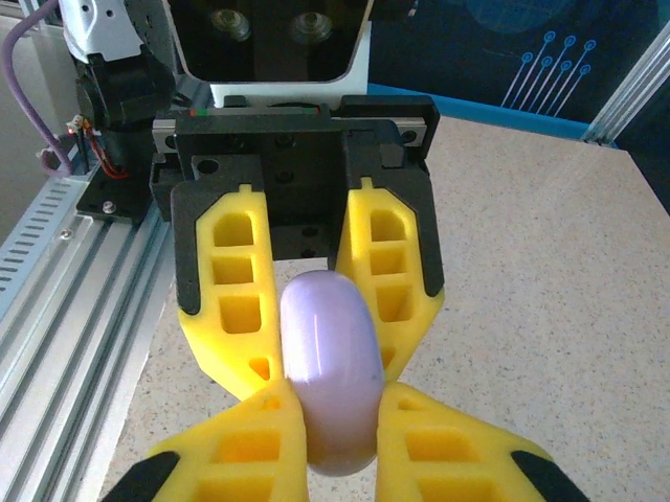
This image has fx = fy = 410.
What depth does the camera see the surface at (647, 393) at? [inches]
17.2 in
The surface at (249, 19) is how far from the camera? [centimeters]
8.8 cm
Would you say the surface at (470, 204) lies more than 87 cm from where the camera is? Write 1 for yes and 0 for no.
0
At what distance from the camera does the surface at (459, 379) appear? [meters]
0.409 m
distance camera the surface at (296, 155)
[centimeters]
13.3 cm
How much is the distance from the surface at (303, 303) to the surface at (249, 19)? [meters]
0.063 m
